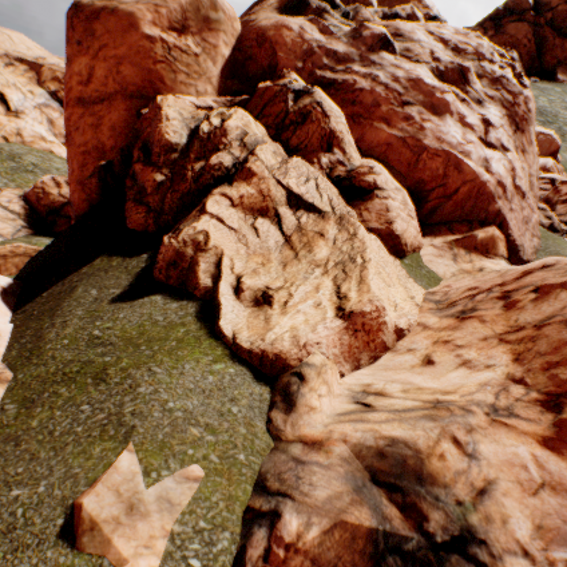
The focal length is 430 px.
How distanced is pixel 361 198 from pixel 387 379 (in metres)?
4.56

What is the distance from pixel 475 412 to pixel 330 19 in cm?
1140

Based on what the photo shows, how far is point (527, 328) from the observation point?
204 inches

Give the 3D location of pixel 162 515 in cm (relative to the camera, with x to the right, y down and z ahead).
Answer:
(-94, 182, 329)

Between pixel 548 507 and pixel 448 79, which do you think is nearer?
pixel 548 507

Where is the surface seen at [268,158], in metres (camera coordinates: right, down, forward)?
(-0.24, -2.22, 7.97)

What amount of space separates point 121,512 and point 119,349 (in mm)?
2241

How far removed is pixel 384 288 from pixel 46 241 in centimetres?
3136

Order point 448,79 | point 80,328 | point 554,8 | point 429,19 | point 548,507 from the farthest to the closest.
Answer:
point 554,8, point 429,19, point 448,79, point 80,328, point 548,507

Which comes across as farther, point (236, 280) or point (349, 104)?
point (349, 104)

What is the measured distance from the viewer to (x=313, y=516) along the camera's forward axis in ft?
10.5

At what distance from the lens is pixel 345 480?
11.8 ft

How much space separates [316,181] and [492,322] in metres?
4.47

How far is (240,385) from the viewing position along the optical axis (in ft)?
15.3

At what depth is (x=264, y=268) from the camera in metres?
6.45

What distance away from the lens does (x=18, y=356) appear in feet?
18.3

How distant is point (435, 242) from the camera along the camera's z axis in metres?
8.95

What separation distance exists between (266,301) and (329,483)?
9.09 ft

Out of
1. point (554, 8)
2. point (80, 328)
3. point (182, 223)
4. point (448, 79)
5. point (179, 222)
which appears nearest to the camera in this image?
point (80, 328)

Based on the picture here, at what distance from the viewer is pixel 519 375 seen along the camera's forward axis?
4715 millimetres

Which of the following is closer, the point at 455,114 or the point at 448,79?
the point at 455,114

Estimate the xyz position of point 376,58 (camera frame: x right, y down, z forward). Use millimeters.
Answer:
(2379, -5610, 11092)

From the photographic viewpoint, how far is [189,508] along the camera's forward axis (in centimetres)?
338
